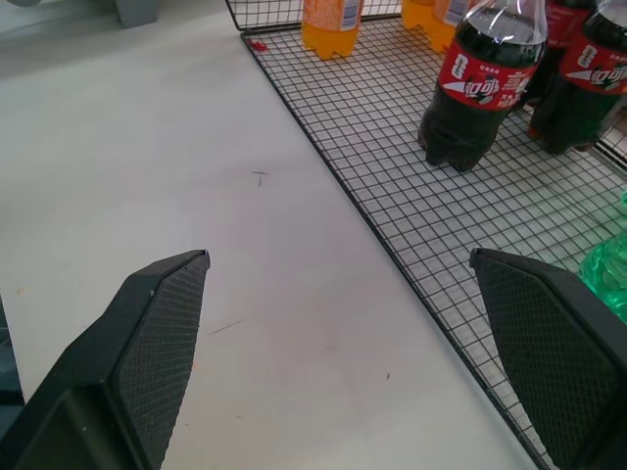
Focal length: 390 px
The camera is separated from the cola bottle at (477,82) by 26.6 centimetres.
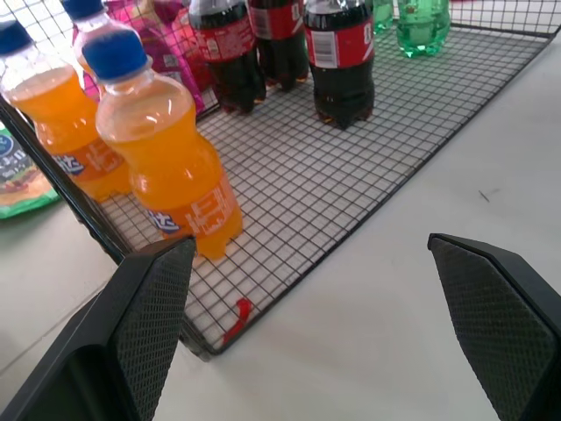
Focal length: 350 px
The camera is separated from the orange soda bottle at (167,158) by 20.2 centimetres.
